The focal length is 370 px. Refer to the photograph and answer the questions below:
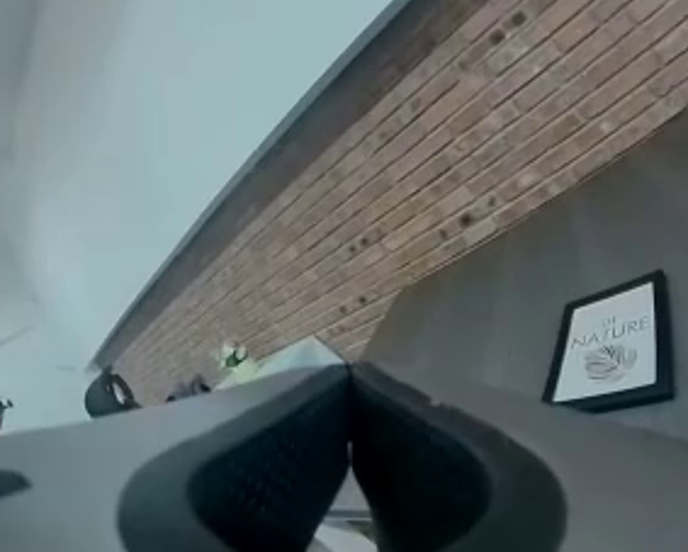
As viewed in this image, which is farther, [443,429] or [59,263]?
[59,263]

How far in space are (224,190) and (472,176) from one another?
0.87 metres

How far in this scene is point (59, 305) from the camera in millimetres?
3009

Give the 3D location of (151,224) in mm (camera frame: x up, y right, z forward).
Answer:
(211, -902, 1611)

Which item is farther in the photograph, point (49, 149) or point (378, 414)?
point (49, 149)

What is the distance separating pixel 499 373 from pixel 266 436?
21.41 inches

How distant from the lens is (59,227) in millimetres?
2242

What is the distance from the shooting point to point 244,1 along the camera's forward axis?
2.864 ft

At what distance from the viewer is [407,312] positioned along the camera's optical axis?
1065 millimetres

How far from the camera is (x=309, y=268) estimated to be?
145.2cm

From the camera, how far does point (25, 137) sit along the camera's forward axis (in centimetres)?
200.6

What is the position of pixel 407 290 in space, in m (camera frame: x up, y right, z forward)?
(-0.052, 0.209, 1.231)

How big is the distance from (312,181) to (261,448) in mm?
1224

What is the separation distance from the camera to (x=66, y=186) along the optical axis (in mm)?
1917

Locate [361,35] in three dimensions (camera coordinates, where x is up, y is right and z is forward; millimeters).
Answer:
(605, 43, 801)

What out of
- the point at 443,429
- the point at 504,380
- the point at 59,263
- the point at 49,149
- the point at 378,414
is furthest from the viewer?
the point at 59,263

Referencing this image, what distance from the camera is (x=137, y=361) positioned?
288.4 centimetres

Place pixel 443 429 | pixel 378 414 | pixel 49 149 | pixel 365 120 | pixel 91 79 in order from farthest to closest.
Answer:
pixel 49 149 > pixel 91 79 > pixel 365 120 > pixel 378 414 > pixel 443 429

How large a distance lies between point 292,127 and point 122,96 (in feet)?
2.73

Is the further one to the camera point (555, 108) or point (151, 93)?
point (151, 93)

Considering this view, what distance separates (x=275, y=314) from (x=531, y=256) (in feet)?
3.88

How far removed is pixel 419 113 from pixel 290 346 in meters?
1.19

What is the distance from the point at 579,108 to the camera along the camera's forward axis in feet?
2.52
